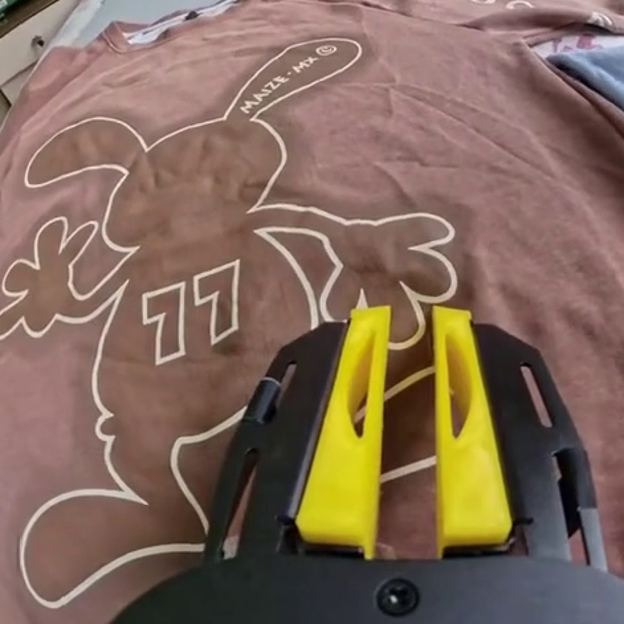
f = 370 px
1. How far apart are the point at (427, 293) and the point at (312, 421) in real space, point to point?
roughly 3.7 inches
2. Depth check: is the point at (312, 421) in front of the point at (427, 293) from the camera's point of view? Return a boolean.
true
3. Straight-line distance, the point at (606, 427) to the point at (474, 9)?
roughly 16.1 inches
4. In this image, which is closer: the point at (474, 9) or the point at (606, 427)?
the point at (606, 427)
